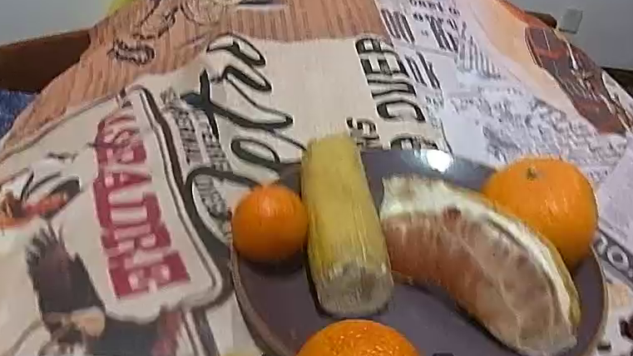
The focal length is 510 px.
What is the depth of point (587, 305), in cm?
24.5
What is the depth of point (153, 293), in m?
0.227
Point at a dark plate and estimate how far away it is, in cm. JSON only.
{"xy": [283, 313], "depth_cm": 23.0}
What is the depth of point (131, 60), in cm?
47.6
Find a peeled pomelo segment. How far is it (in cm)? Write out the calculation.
Position in the image: (449, 239)
Endpoints: (455, 301), (509, 215)
Size in pixels = √((509 − 455)² + (301 − 215)²) = 102 px
Actual size ≈ 4.9 cm
Distance = focal length × actual size / size in pixels = 510 × 4.9 / 102 = 24.5 cm
